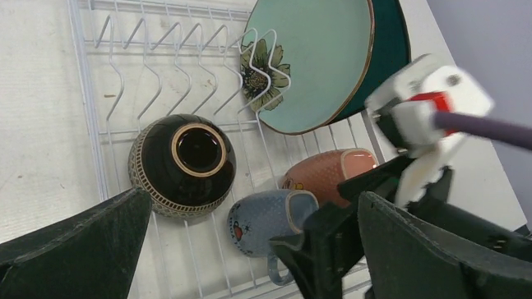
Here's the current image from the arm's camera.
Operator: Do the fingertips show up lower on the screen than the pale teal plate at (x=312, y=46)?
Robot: yes
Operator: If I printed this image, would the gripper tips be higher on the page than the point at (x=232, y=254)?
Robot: yes
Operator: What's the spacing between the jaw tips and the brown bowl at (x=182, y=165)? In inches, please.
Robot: 7.3
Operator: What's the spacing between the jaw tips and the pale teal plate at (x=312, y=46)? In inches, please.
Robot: 11.6
